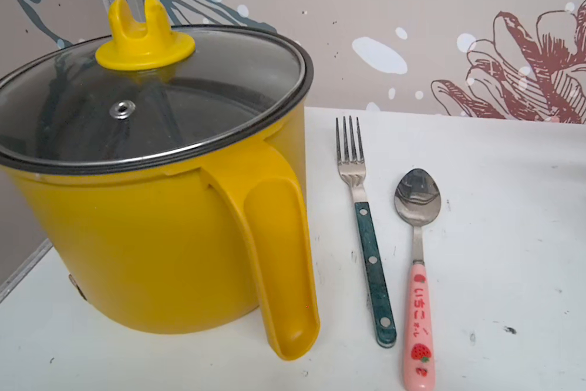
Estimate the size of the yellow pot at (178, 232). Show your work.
Physical size ≈ 14.6 cm
Edges: (136, 34), (145, 331)
Size in pixels = √((145 - 136)² + (331 - 34)²) = 297 px
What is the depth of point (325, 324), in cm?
24.1
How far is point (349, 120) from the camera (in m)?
0.429
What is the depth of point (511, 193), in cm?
32.9
